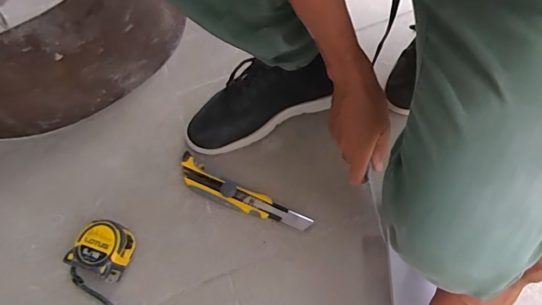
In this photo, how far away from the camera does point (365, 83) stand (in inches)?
17.62

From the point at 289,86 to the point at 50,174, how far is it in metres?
0.376

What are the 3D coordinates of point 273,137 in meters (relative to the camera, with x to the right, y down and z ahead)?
(0.005, -0.022, 0.586)

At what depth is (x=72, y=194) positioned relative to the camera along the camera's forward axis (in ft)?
1.933

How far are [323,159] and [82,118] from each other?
0.374 m

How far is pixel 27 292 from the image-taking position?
1.732 feet

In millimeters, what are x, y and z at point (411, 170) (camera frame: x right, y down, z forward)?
(107, 13, 294)

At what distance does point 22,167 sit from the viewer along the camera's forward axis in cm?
62.4

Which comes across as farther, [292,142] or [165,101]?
[165,101]

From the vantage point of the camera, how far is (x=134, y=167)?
595mm

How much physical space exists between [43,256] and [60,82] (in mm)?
233

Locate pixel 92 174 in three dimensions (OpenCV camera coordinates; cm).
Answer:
(-25.7, 3.2, 60.1)

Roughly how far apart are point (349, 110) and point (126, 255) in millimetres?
331

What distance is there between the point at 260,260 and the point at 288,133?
186 mm

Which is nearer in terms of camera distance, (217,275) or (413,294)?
(413,294)

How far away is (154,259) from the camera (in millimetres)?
527

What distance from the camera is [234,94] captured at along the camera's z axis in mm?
562

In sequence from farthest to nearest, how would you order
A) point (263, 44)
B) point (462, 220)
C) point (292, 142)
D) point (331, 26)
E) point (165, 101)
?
point (165, 101) → point (292, 142) → point (263, 44) → point (331, 26) → point (462, 220)

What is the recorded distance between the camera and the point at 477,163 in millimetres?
257

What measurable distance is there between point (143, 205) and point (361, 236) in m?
0.298

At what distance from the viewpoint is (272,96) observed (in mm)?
537

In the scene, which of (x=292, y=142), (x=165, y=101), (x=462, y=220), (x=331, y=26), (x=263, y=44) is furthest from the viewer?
(x=165, y=101)
